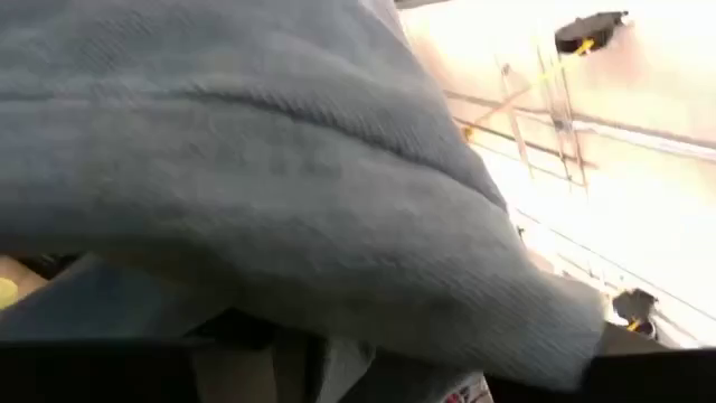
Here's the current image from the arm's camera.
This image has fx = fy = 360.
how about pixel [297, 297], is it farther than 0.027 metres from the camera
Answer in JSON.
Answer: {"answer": true}
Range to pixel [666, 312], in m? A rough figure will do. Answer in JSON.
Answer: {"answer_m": 2.9}
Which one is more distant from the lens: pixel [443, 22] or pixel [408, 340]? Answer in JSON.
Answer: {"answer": "pixel [443, 22]"}
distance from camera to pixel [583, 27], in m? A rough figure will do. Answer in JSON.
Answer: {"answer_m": 1.9}
